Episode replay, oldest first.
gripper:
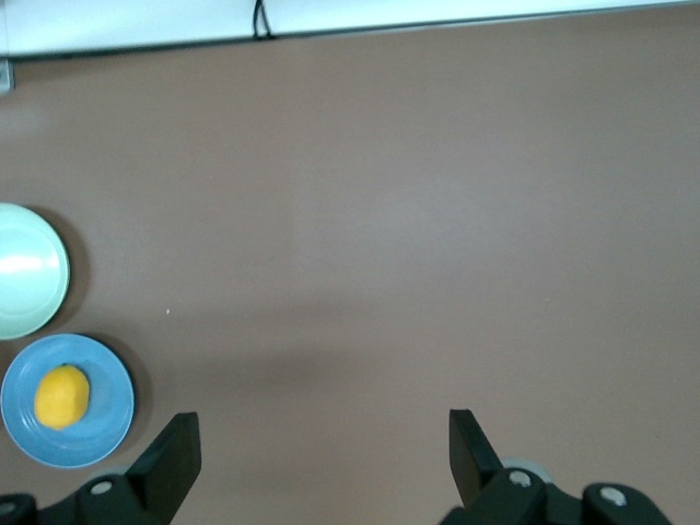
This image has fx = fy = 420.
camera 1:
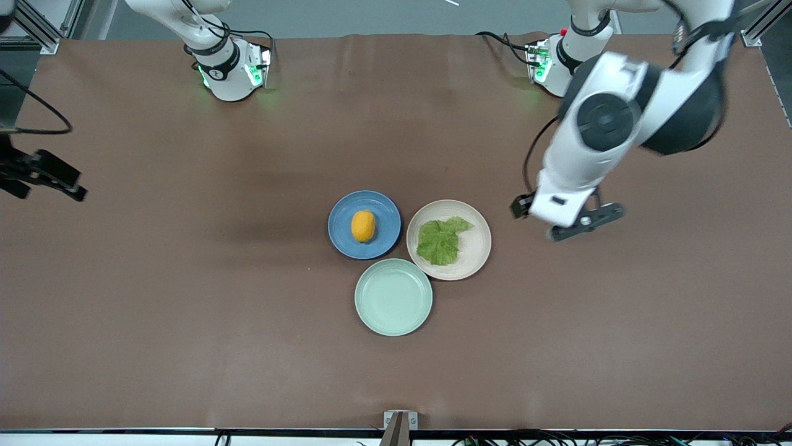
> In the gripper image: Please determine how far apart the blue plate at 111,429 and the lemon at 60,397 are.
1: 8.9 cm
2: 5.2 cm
1
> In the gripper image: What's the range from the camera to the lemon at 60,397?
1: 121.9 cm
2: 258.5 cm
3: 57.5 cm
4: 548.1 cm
3
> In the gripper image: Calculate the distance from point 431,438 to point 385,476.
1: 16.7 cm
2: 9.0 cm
2
